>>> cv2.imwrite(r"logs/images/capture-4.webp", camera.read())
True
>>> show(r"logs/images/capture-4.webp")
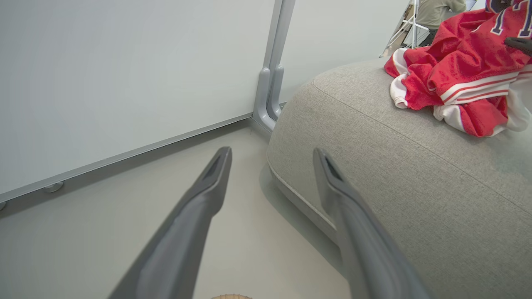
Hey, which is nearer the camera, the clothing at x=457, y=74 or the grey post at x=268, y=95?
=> clothing
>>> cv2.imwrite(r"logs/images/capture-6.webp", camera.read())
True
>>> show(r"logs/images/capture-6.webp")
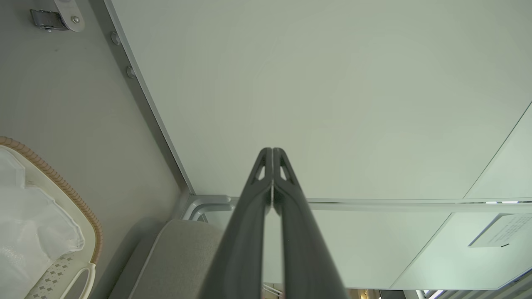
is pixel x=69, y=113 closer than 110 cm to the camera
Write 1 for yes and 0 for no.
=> 1
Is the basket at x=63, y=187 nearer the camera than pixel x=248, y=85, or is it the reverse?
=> basket at x=63, y=187
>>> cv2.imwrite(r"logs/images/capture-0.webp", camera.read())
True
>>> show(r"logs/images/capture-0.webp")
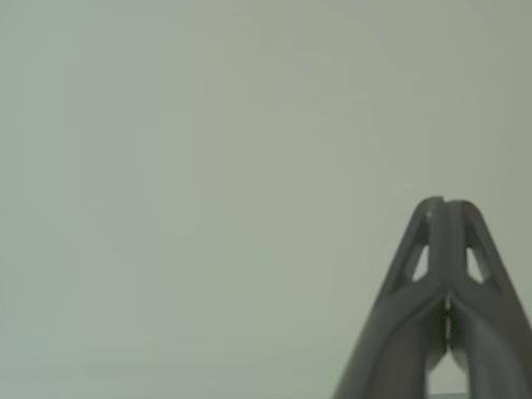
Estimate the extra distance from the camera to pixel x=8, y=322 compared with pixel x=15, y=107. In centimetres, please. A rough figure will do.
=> 20
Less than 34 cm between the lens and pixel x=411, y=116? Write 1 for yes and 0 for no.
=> 0
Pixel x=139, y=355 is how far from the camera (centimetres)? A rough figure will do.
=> 95
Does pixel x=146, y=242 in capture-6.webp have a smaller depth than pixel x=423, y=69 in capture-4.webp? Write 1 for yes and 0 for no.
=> 0
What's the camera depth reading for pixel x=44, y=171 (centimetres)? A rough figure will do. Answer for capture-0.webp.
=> 79
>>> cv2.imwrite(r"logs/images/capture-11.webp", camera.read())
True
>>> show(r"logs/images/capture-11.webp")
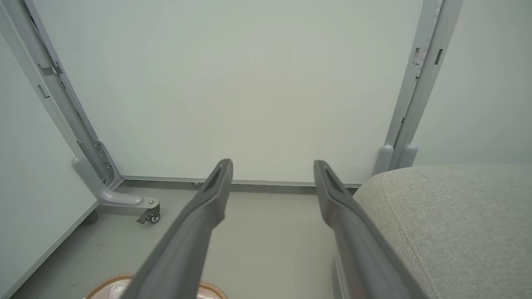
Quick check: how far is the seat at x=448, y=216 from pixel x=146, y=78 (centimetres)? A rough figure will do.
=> 72
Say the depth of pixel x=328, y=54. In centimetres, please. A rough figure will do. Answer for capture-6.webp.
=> 51
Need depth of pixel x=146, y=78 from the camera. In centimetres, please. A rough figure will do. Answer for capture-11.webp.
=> 57
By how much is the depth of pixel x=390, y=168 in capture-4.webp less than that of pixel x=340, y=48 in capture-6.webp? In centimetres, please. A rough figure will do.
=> 20
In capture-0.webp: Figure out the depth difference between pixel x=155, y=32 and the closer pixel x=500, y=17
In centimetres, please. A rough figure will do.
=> 10
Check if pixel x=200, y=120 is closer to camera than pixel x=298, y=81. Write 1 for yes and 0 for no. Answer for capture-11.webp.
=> 0
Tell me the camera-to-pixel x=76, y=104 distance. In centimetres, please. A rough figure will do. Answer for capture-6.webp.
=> 48
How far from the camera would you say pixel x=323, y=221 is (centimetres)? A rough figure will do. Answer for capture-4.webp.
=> 42
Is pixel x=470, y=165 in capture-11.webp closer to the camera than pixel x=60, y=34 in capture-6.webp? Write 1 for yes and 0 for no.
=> 1
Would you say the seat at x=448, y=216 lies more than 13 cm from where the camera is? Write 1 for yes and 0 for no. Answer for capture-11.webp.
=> 1
